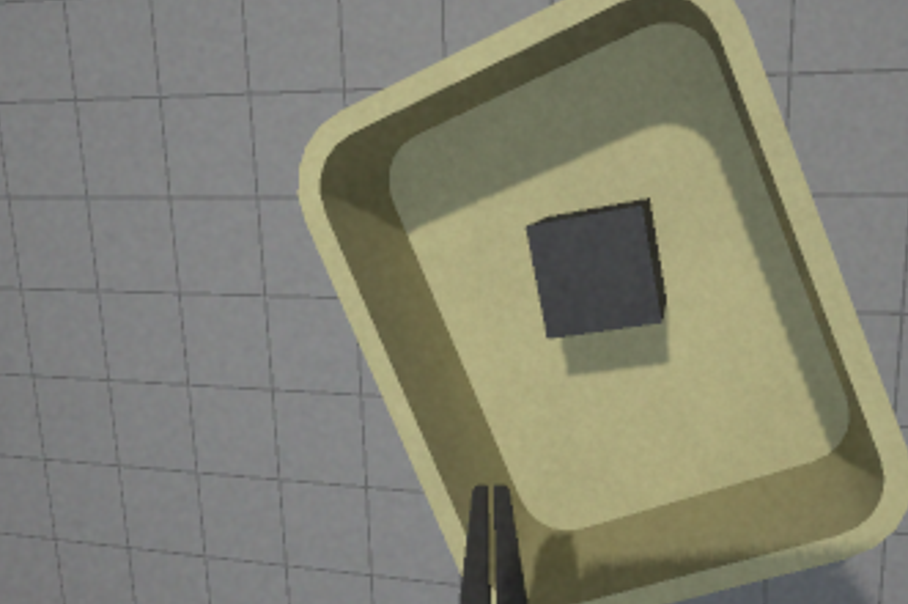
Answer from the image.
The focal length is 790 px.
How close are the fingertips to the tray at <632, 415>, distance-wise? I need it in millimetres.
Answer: 57 mm
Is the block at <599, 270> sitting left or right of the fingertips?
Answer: Right
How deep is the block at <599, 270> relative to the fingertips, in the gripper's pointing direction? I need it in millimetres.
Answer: 38 mm
